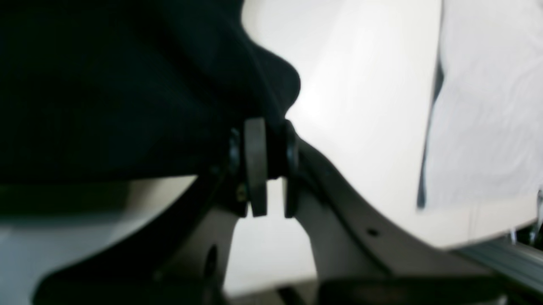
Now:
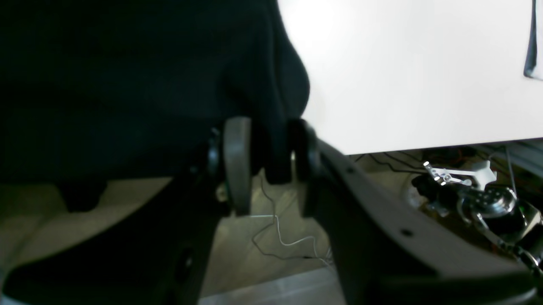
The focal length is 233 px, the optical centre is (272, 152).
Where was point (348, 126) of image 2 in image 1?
[284, 265]
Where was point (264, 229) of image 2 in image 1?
out of view
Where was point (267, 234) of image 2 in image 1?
out of view
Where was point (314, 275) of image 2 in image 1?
out of view
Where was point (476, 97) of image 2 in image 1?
hidden
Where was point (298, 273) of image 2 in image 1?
out of view
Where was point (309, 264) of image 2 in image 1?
out of view
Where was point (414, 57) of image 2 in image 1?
hidden
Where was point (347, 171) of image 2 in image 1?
on the gripper
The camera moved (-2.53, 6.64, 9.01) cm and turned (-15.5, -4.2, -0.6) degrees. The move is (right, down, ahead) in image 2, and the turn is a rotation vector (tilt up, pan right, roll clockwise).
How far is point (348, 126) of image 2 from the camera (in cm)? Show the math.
Same point in image 1: (284, 265)
Lens distortion: small
Corrected for the turn = (284, 265) rotated by (15.5, 4.2, 0.6) degrees = (299, 195)
Disparity in y = 195 - 126 = 69 px
Pixels from centre = 195 - 152 = 43 px
Depth = (focal length * move down - pixels from centre * move ahead) / disparity = (233 * 6.64 - 43 * 9.01) / 69 = (1547.12 - 387.43) / 69 = 1159.69 / 69 = 16.8 cm
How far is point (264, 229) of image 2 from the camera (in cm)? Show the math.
Same point in image 1: out of view, so can't triangulate
Estimated depth: about 112.9 cm
